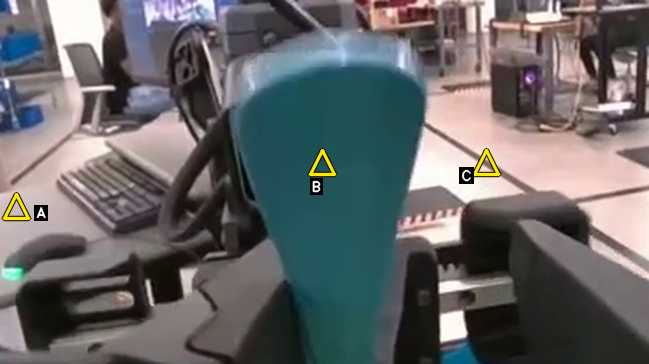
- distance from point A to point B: 5 feet
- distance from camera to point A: 4 feet
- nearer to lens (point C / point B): point B
